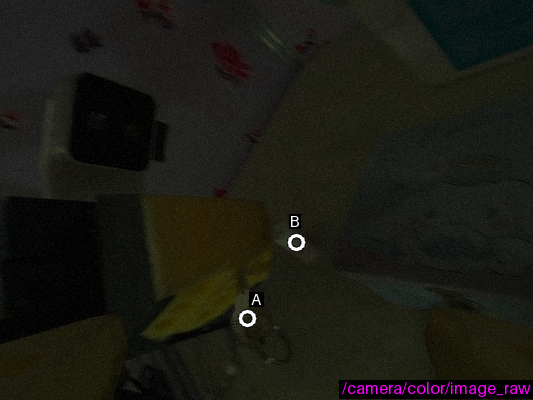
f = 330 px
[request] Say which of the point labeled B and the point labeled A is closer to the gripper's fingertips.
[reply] The point labeled A.
